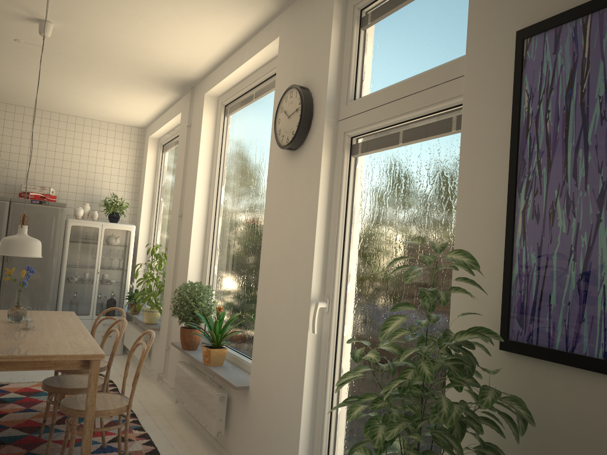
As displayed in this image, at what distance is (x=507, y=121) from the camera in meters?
1.68

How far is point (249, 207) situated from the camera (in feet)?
13.1

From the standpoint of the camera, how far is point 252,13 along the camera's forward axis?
343cm

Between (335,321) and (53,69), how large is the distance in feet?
12.6

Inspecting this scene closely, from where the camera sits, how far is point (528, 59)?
1616mm

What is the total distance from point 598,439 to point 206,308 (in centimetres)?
340

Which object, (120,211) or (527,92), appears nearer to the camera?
(527,92)

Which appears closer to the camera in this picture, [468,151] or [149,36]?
[468,151]

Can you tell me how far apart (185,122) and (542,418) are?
4.46 metres

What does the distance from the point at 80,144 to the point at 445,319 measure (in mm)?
5872

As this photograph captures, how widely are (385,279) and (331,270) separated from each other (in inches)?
16.0

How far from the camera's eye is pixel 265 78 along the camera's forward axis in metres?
3.95

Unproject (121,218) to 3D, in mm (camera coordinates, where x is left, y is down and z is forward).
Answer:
(2366, -69, 6844)

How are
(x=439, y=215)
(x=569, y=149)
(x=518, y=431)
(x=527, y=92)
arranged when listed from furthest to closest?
(x=439, y=215), (x=527, y=92), (x=569, y=149), (x=518, y=431)

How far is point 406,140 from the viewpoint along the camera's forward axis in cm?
231

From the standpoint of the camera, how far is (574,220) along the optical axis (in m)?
1.43

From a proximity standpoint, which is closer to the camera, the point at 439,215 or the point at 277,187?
the point at 439,215

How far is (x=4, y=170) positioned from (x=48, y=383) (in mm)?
3826

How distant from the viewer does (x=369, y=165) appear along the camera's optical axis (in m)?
2.55

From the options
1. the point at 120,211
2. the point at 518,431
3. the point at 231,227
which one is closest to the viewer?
the point at 518,431

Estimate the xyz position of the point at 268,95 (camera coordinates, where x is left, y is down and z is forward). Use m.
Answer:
(0.26, -0.95, 3.89)

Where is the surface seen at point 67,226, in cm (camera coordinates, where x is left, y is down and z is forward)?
(275, 3, 612)

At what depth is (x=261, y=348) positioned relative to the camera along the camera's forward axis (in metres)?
3.13
